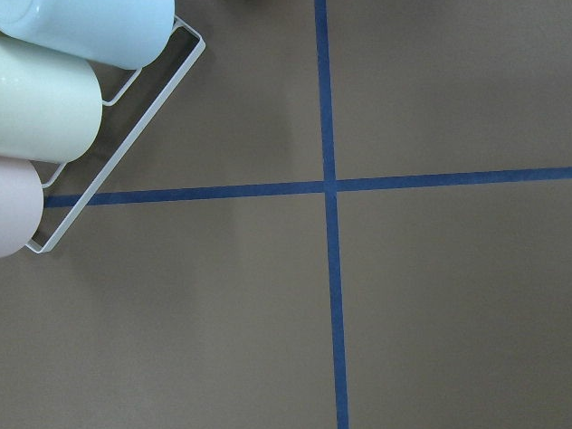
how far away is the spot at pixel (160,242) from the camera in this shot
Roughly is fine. about 36cm
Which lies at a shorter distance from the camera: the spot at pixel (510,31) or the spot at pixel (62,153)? the spot at pixel (62,153)
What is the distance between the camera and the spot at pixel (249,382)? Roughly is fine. about 36cm
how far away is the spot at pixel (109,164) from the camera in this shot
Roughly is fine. about 36cm
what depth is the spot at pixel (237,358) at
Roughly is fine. about 36cm
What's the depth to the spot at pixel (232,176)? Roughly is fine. about 36cm
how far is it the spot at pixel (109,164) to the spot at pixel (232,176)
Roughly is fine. about 10cm
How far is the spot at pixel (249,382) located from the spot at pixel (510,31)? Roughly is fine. about 36cm
